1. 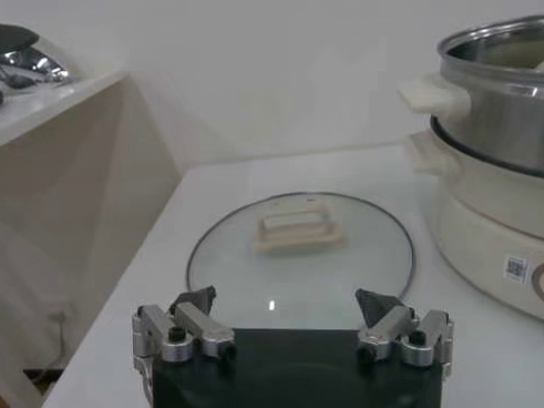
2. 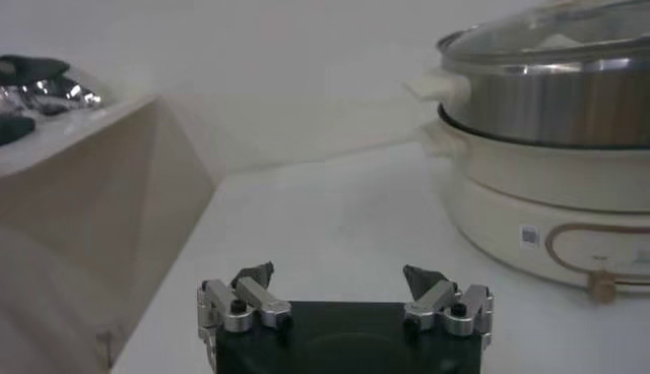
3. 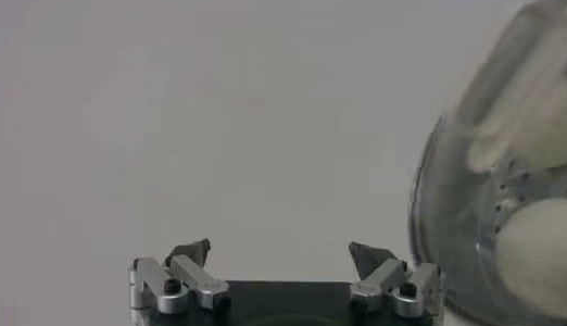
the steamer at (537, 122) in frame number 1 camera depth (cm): 25.0
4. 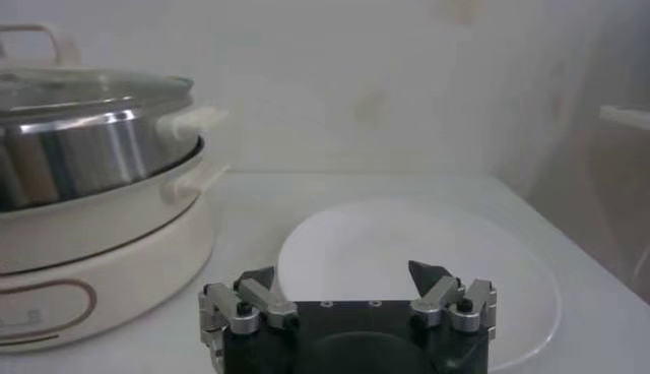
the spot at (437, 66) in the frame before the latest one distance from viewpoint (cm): 52.7
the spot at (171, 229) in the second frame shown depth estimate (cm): 80.8
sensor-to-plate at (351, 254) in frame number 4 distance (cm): 44.5
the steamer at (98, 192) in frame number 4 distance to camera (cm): 27.8
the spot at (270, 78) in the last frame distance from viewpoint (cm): 64.4
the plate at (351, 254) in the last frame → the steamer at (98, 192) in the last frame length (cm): 29.1
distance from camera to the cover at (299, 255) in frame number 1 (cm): 45.5
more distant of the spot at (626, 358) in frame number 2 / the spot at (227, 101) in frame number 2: spot at (227, 101) in frame number 2
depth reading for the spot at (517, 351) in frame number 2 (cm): 27.4
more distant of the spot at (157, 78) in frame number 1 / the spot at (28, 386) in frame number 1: spot at (28, 386) in frame number 1
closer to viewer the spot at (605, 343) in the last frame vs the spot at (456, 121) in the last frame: spot at (605, 343) in the last frame
